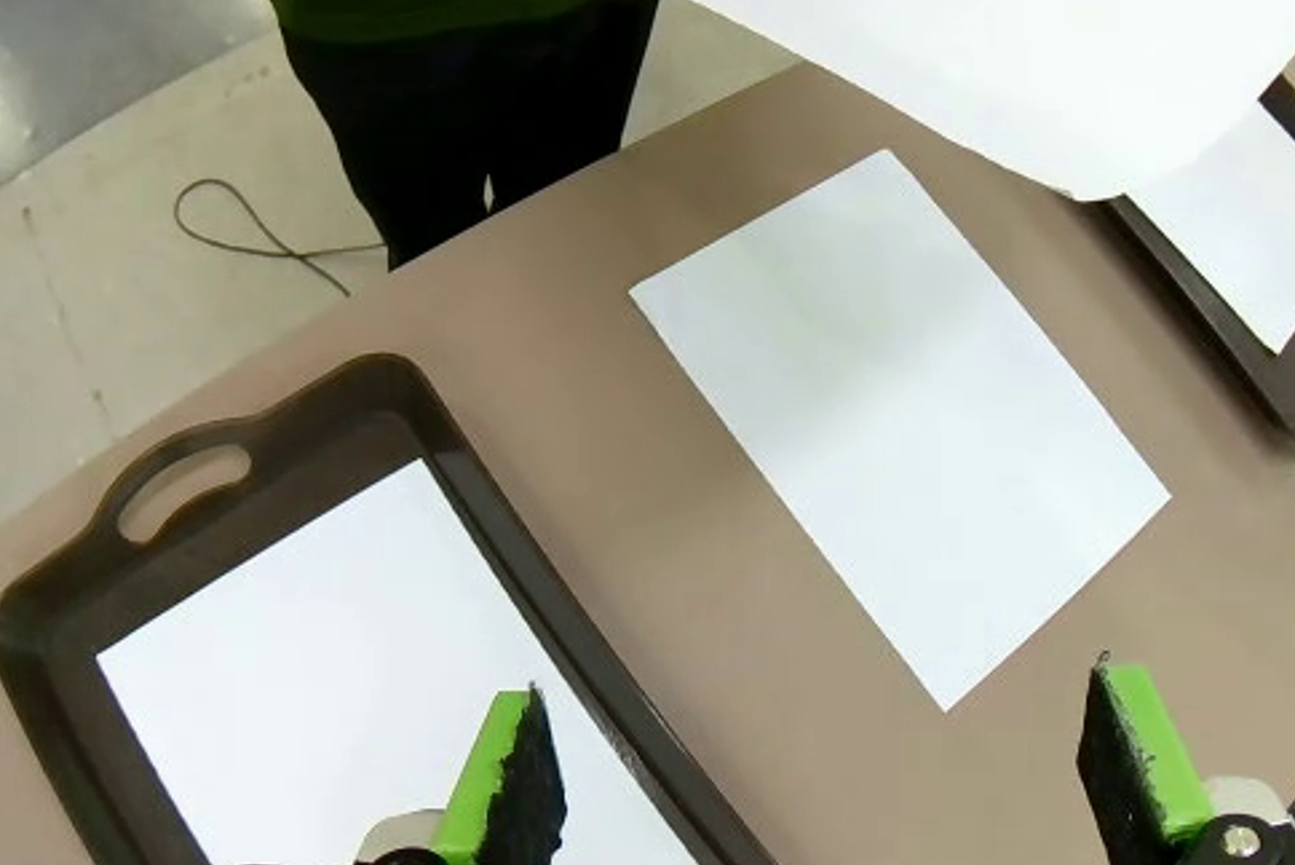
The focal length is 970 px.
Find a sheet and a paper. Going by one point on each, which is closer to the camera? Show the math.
Sheet: pixel (1256, 215), depth ~ 68.4 cm
Paper: pixel (911, 413), depth ~ 56.4 cm
Compare the depths: 56.4 < 68.4
Closer: paper
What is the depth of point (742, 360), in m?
0.553
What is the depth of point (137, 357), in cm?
132.0
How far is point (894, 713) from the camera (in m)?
0.499
